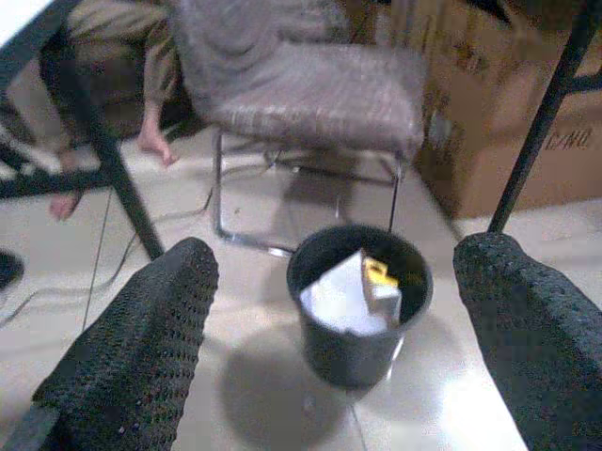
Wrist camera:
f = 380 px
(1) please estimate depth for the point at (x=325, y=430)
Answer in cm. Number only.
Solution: 73.7
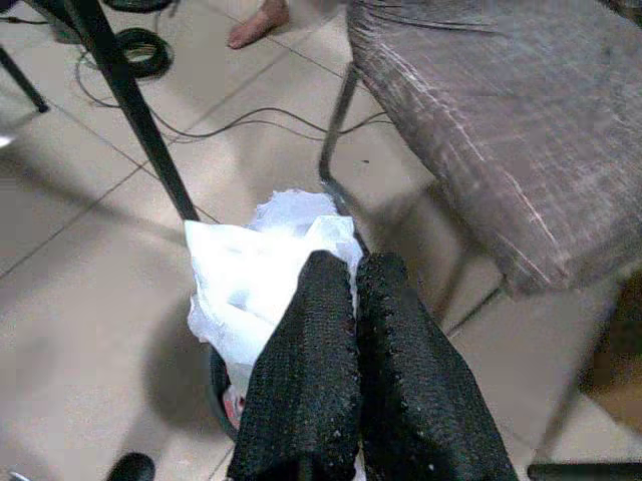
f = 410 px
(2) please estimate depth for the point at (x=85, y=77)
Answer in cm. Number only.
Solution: 104.0
